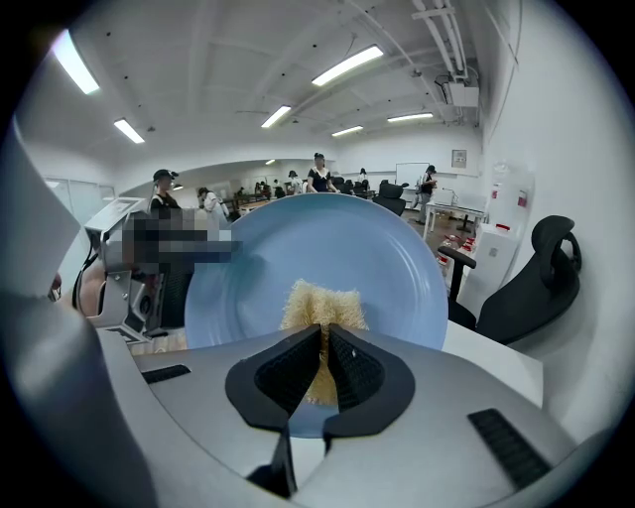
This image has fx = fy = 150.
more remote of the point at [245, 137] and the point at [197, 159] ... point at [245, 137]
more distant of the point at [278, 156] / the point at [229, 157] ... point at [278, 156]
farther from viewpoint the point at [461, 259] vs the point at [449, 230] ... point at [449, 230]
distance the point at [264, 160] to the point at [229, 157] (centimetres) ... 113
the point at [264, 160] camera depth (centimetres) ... 429
